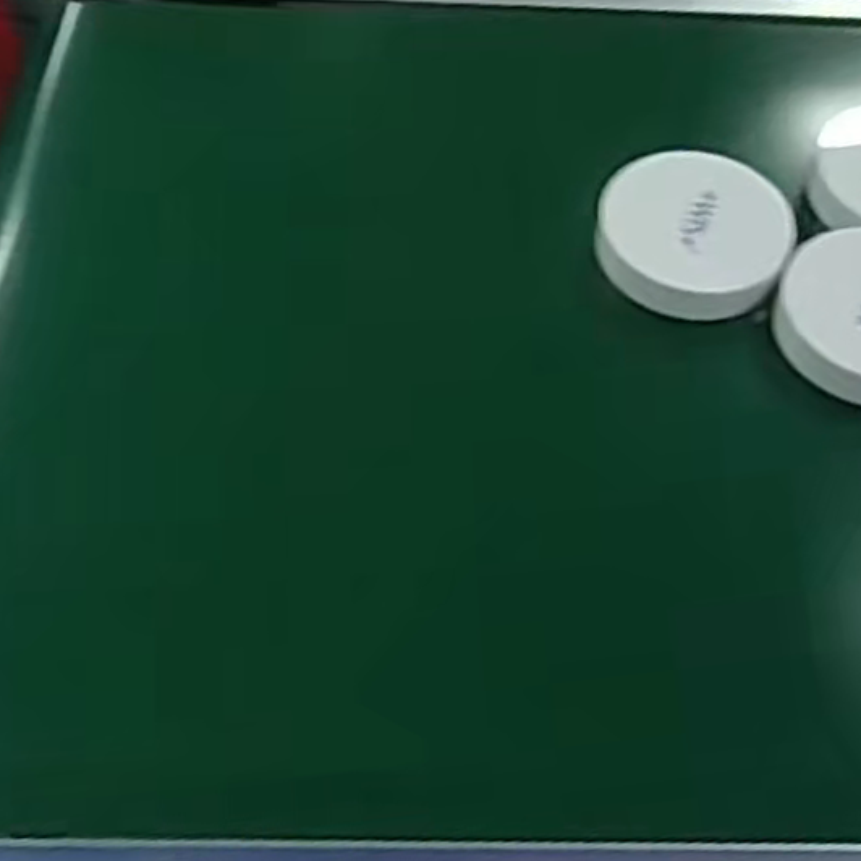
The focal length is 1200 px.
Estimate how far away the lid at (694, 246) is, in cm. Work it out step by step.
Opposite edges: (593, 236), (796, 236)
Real size ≈ 8.3 cm
Size in the image = 796 - 593 = 203 px
Distance = focal length × real size / size in the image = 1200 × 8.3 / 203 = 49.1 cm
